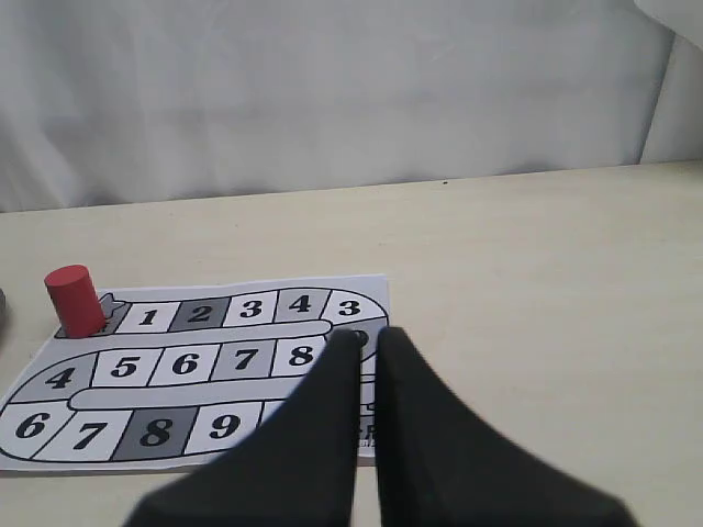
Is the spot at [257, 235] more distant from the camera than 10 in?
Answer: yes
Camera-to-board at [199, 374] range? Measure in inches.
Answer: 16.5 in
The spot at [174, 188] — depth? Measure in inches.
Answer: 28.4 in
